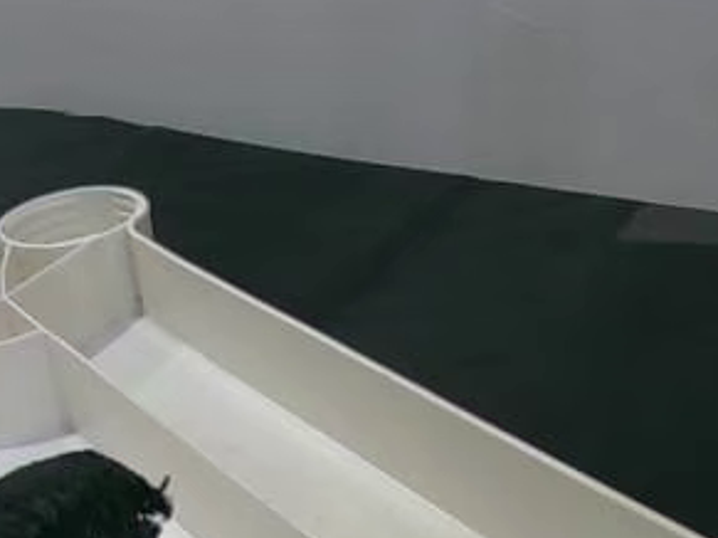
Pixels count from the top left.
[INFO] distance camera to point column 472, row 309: 36.6 cm
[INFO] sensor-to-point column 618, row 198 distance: 45.9 cm
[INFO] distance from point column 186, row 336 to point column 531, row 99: 20.8 cm
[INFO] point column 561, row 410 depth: 30.3 cm
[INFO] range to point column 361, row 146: 51.5 cm
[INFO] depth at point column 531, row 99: 46.6 cm
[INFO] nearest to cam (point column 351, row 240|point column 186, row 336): point column 186, row 336
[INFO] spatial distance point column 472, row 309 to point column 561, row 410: 7.2 cm
